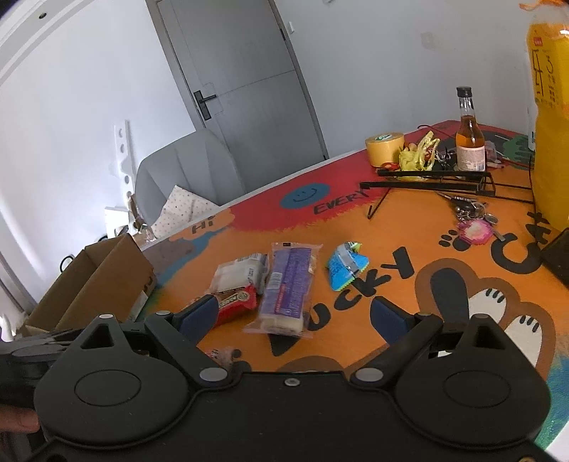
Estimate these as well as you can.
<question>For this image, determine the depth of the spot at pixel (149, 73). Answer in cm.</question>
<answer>142.2</answer>
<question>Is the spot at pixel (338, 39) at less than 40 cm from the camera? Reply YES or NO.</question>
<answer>NO.</answer>
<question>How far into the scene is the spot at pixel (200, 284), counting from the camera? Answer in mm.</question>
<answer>359</answer>
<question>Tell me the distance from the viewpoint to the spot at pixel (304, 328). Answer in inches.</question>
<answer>9.1</answer>
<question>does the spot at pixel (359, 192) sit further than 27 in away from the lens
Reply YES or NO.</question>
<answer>NO.</answer>
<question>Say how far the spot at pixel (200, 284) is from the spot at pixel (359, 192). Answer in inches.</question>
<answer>11.4</answer>
